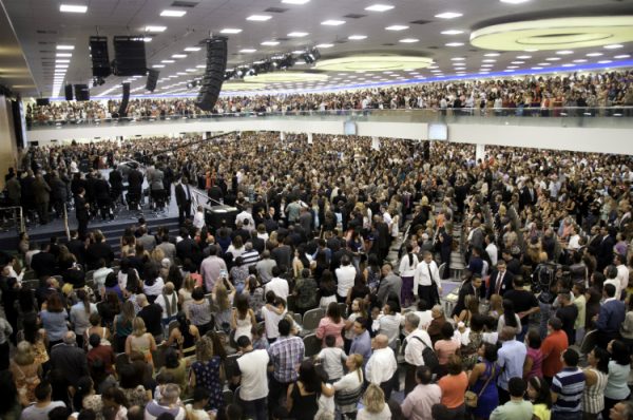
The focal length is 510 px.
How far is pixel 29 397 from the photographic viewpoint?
5246mm

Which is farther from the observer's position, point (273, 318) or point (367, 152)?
point (367, 152)

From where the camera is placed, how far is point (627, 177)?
17469 millimetres

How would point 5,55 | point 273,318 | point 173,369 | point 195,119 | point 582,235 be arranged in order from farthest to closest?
1. point 195,119
2. point 5,55
3. point 582,235
4. point 273,318
5. point 173,369

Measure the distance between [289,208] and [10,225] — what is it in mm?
7115

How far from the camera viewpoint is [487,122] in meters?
20.6

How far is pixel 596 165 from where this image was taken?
2258 cm

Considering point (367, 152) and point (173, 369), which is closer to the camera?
point (173, 369)

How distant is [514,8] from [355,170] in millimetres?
9790

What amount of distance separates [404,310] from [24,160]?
1890cm

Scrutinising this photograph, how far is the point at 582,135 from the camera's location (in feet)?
54.0

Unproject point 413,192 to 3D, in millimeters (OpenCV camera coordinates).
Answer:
(3074, -554, 16109)

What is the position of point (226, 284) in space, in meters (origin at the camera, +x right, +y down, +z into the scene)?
(-1.35, 1.12, 7.59)

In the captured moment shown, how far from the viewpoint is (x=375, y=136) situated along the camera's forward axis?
2917cm

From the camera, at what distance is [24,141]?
2831 centimetres

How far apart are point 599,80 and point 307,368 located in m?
27.0

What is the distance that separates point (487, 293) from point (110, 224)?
979cm

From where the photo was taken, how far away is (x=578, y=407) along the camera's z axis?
4977 millimetres

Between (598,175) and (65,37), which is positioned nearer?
(65,37)

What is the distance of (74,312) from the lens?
21.5 ft

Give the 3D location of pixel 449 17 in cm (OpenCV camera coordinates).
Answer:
(351, -507, 1331)

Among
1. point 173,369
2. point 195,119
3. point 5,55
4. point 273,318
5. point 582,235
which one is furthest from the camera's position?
point 195,119

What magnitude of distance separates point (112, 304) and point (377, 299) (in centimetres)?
356
